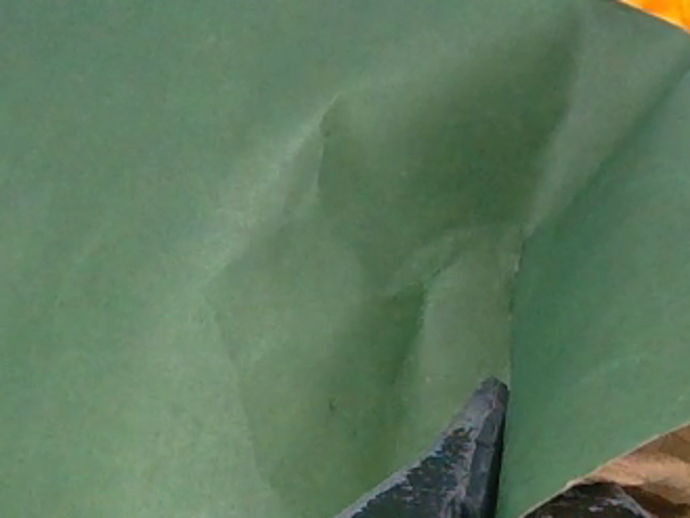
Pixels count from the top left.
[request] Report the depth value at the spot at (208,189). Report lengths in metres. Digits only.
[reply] 0.275
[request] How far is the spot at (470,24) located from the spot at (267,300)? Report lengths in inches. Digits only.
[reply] 3.8
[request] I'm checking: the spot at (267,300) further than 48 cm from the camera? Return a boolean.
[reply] false
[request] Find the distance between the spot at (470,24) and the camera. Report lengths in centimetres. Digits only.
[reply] 25.2
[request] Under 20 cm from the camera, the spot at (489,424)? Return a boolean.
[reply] true
